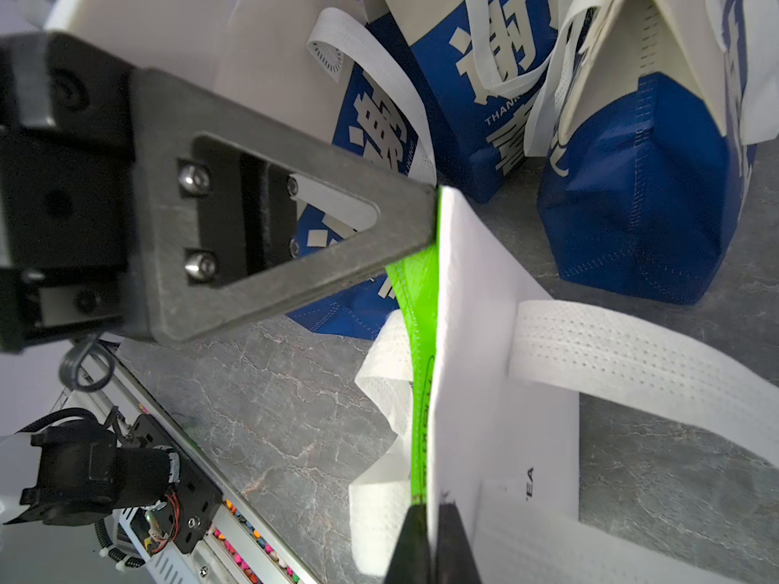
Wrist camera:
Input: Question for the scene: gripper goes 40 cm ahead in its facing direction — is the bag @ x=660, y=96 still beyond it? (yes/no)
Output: No
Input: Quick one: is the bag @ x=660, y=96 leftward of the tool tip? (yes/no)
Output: No
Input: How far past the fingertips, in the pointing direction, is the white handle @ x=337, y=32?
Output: 20.9 cm
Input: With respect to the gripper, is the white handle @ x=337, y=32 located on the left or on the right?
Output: Left
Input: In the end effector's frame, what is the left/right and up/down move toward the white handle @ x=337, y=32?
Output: Left 5.6 cm and up 13.3 cm
